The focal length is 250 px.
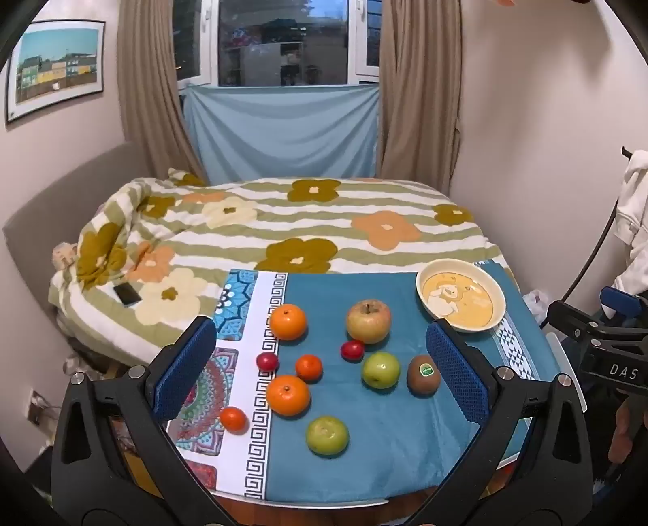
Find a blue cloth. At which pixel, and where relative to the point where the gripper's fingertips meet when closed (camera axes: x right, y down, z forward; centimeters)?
[385, 445], offset (8.3, 22.4, 11.2)

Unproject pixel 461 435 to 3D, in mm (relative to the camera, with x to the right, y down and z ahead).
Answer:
(197, 265, 233)

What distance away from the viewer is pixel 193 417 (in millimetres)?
257

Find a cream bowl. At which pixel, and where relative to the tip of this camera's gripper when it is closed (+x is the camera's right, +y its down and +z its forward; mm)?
[461,294], offset (293, 63, 330)

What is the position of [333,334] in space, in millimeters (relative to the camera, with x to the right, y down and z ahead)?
(18, 146, 401)

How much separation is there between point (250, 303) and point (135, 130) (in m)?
1.64

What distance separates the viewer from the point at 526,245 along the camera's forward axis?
85.8 centimetres

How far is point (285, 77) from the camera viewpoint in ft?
4.34

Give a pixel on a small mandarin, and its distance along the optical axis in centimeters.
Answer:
(233, 418), 24.7 centimeters

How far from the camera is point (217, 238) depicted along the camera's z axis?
3.167ft

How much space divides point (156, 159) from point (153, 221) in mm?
774

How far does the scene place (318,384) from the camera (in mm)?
325

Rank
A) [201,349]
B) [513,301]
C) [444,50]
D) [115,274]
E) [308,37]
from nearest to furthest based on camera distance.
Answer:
[201,349] < [513,301] < [115,274] < [444,50] < [308,37]

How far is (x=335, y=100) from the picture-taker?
4.635ft

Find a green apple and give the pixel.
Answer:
(381,370)

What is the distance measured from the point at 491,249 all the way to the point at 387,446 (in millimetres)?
892

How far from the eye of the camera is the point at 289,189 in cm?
130.6

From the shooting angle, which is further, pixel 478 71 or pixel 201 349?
pixel 478 71

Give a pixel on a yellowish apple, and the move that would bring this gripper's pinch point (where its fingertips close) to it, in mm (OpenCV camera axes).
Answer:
(369, 321), offset (70, 73, 222)

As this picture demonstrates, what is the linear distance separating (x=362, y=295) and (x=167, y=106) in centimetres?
162.5

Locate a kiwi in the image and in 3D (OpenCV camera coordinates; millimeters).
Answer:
(424, 374), at (143, 177, 295)

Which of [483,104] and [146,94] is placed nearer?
[483,104]

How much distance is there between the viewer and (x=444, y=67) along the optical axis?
3.686 ft
